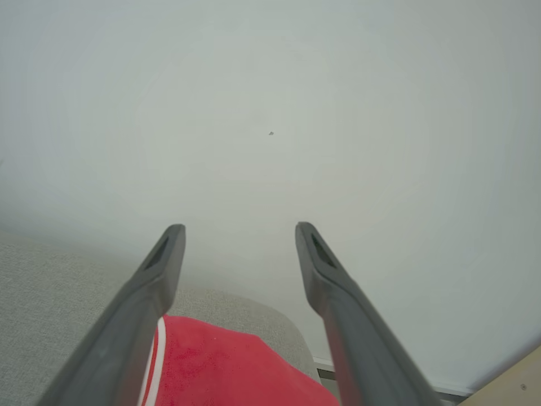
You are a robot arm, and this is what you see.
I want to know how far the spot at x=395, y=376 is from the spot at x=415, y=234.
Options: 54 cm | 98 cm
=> 54 cm
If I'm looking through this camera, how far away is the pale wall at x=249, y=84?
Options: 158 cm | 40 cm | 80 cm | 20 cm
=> 40 cm
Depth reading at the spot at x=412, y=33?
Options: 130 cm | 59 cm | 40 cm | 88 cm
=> 40 cm
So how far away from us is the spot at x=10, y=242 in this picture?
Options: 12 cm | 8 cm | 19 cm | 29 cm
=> 29 cm
